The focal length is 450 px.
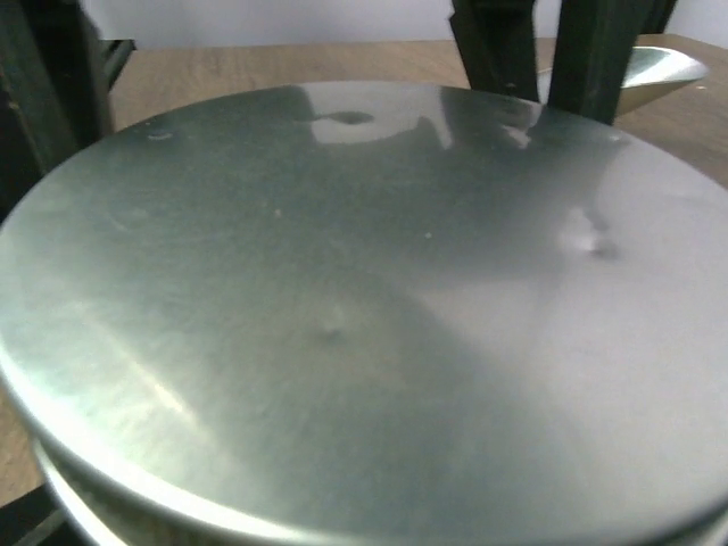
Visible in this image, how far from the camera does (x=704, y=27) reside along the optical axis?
598 mm

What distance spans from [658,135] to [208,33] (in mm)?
491

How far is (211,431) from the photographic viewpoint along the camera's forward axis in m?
0.028

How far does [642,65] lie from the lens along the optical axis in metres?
0.257

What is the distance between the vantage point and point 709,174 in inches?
11.06

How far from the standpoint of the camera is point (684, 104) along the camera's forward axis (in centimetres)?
38.6

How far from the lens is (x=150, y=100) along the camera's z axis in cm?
36.0

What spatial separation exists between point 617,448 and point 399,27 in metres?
0.646

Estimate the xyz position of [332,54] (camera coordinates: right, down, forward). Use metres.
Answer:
(-0.032, -0.239, 0.482)

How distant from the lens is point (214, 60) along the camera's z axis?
17.75 inches

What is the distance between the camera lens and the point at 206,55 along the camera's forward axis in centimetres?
47.0

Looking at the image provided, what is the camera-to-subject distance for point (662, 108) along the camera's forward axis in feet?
1.228

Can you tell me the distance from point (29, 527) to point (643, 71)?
321 millimetres

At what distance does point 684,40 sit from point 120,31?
0.717 m

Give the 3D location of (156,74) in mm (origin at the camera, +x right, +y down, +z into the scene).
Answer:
(-193, -187, 414)

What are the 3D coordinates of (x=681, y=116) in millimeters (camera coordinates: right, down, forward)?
(263, -129, 361)

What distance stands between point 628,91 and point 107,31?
21.63 inches
